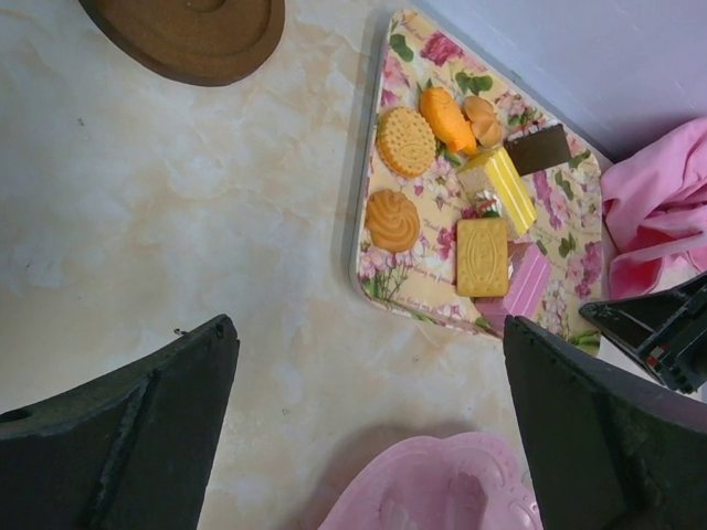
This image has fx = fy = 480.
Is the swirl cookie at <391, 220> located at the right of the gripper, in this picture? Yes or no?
yes
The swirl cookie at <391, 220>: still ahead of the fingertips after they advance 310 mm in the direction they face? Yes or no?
no
